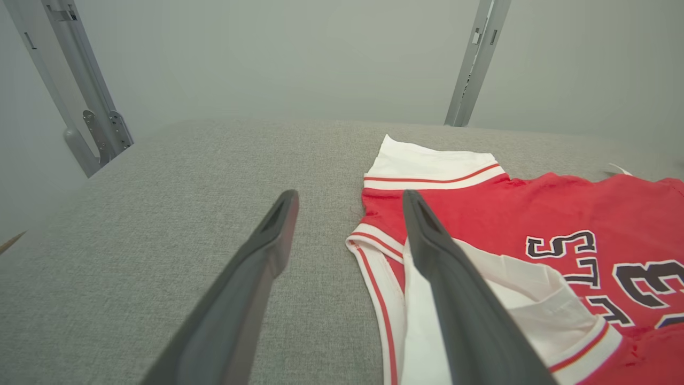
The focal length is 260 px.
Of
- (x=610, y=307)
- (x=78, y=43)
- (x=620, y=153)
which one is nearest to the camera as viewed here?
(x=610, y=307)

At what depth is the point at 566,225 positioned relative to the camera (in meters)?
0.243

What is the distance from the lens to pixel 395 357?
16.2 centimetres

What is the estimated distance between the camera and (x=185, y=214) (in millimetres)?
247

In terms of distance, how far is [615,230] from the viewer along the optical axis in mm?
240

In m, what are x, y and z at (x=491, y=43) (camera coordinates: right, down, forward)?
(0.392, -0.368, 0.667)

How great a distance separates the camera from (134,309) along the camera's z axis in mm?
177

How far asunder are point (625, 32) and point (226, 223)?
3.418ft

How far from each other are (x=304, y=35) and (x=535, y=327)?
0.712 metres

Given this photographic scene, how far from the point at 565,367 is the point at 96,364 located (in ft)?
0.945

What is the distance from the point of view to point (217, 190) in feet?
0.905

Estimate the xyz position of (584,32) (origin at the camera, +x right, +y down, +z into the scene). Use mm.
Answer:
(632, -396, 644)

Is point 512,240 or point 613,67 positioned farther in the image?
point 613,67

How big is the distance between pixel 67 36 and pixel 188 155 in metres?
0.662

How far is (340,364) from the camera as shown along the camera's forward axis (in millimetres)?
160

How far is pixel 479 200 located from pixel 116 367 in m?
0.316

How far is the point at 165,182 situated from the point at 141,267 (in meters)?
0.117

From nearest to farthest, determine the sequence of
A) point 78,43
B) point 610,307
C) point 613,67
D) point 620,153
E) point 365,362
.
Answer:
point 365,362
point 610,307
point 620,153
point 78,43
point 613,67

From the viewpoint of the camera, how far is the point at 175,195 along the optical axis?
27.0 cm

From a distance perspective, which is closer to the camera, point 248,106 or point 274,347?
point 274,347

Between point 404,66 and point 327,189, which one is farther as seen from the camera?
point 404,66

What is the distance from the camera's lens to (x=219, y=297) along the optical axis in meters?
0.063

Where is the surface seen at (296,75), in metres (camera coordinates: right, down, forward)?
(-0.124, -0.296, 0.708)
